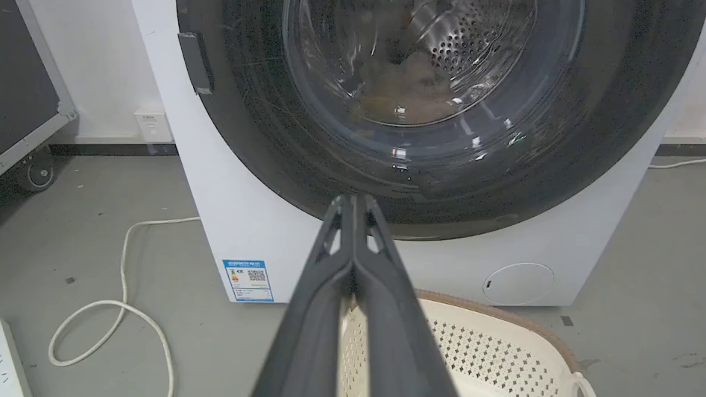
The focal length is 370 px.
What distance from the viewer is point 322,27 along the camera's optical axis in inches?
15.53

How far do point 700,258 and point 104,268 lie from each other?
1287 mm

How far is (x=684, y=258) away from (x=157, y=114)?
1354 mm

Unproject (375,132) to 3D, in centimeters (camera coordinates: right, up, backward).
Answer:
(2.9, 8.5, -47.0)

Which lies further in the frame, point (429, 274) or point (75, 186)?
point (75, 186)

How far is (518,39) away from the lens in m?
0.39

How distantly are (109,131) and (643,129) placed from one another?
130.2cm

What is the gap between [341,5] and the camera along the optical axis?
38.2 centimetres

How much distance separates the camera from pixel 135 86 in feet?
3.34

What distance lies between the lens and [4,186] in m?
1.03

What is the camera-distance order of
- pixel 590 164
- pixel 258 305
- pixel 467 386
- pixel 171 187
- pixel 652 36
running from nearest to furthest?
pixel 652 36, pixel 590 164, pixel 467 386, pixel 258 305, pixel 171 187

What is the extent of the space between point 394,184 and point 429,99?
0.12m

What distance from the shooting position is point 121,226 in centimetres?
89.4

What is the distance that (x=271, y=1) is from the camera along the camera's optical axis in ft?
1.17

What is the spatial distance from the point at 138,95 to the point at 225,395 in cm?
87.3

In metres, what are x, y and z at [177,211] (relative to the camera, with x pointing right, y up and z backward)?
(-0.446, -0.034, -0.929)

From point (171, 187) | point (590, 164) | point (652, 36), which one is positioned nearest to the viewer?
point (652, 36)

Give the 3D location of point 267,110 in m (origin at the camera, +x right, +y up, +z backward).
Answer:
(-0.096, 0.098, -0.405)

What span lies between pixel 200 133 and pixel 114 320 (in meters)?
0.46

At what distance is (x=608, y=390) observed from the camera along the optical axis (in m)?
0.56

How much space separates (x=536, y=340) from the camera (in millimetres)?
477

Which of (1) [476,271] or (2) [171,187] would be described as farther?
(2) [171,187]
